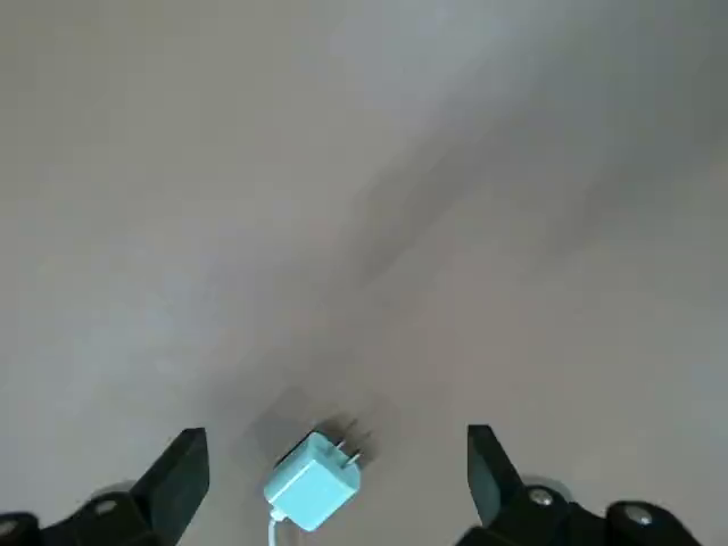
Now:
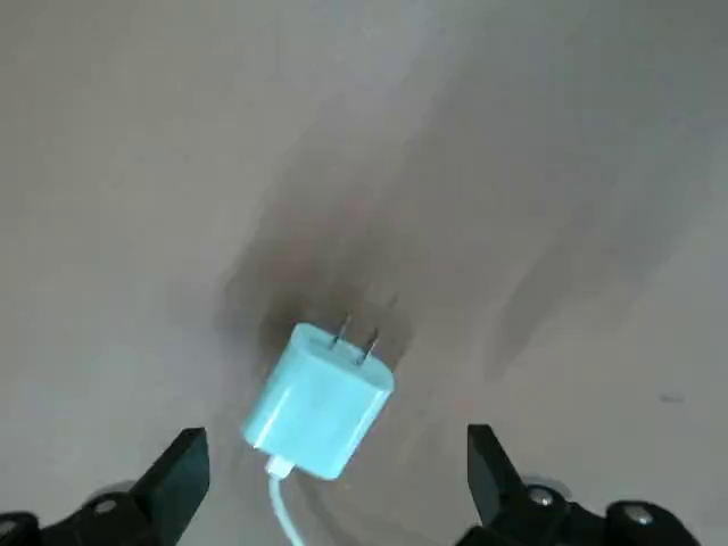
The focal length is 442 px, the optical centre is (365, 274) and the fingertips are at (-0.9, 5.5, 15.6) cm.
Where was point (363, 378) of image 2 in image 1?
[341, 478]
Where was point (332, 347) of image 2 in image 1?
[328, 454]
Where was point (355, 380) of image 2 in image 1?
[335, 479]
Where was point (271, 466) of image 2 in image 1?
[273, 513]
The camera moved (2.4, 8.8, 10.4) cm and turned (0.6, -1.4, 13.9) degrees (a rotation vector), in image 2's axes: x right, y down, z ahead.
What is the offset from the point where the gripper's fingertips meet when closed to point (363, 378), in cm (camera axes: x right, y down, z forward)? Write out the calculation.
Match in image 1: (341, 478)
Lens distortion: small
Corrected for the turn = (341, 478) rotated by (-0.6, 1.4, -13.9) degrees = (402, 482)
Disparity in y = 482 - 378 = 104 px
Pixels from centre = 482 - 274 = 208 px
Depth = (focal length * move down - pixels from centre * move ahead) / disparity = (442 * 8.8 - 208 * 10.4) / 104 = (3889.6 - 2163.2) / 104 = 1726.4 / 104 = 16.6 cm
Right of the camera = (x - centre x) * depth / focal length = (363 - 365) * 16.6 / 442 = -0.1 cm
Down from the camera = (y - centre y) * depth / focal length = (378 - 274) * 16.6 / 442 = 3.9 cm
From the fingertips = (right, down, depth) - fingertips = (-0.1, 3.9, 16.6) - (-0.9, 5.5, 15.6) = (0.8, -1.6, 1.0) cm
Would the fingertips close on that exact spot? maybe
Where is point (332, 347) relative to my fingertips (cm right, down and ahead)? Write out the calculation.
Match in image 1: (328, 454)
Lens distortion: small
Corrected for the turn = (328, 454) rotated by (-0.6, 1.4, -13.9) degrees = (384, 462)
Disparity in y = 462 - 347 = 115 px
Pixels from centre = 462 - 274 = 188 px
Depth = (focal length * move down - pixels from centre * move ahead) / disparity = (442 * 8.8 - 188 * 10.4) / 115 = (3889.6 - 1955.2) / 115 = 1934.4 / 115 = 16.8 cm
Right of the camera = (x - centre x) * depth / focal length = (332 - 365) * 16.8 / 442 = -1.3 cm
Down from the camera = (y - centre y) * depth / focal length = (347 - 274) * 16.8 / 442 = 2.8 cm
From the fingertips = (right, down, depth) - fingertips = (-1.3, 2.8, 16.8) - (-0.9, 5.5, 15.6) = (-0.4, -2.7, 1.2) cm
Would the fingertips close on that exact spot? no
